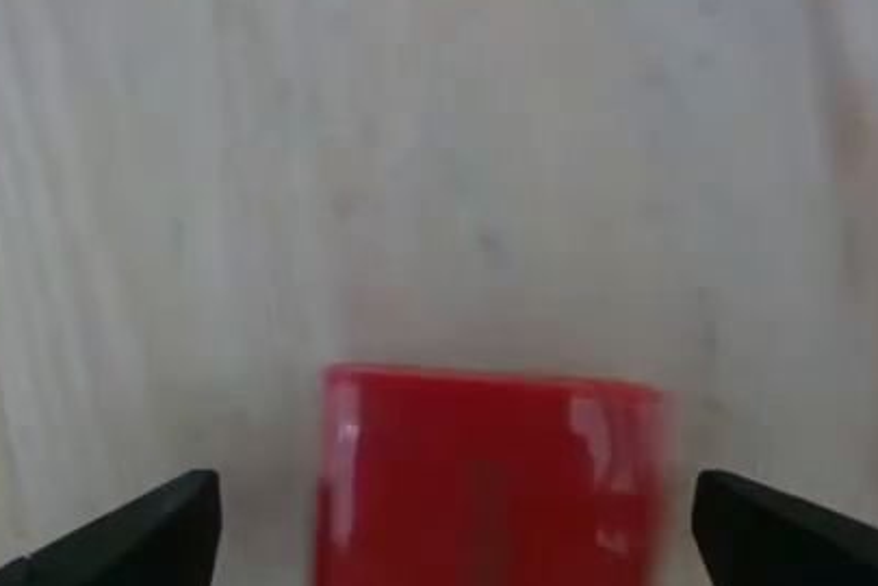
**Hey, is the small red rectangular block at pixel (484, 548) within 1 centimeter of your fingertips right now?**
No.

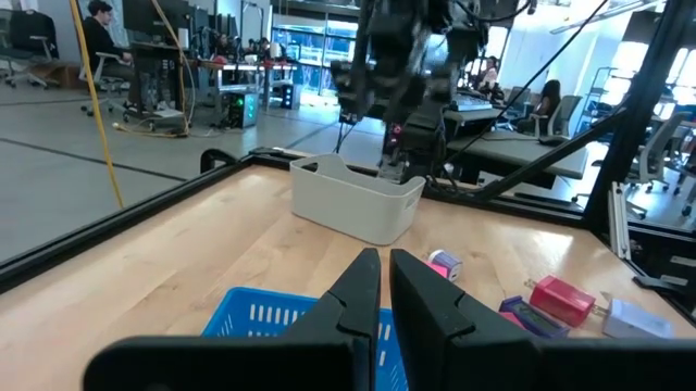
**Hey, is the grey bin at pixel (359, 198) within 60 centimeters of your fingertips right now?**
Yes.

